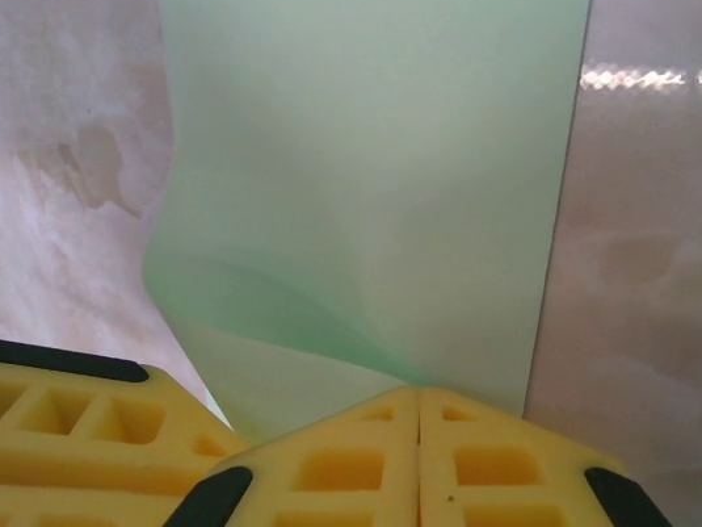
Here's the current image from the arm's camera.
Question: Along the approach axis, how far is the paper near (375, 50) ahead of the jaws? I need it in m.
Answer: 0.018 m

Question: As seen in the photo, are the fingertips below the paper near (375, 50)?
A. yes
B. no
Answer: A

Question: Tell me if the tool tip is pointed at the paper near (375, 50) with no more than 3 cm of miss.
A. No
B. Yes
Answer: A

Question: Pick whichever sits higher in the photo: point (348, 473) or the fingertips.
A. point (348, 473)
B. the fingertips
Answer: B

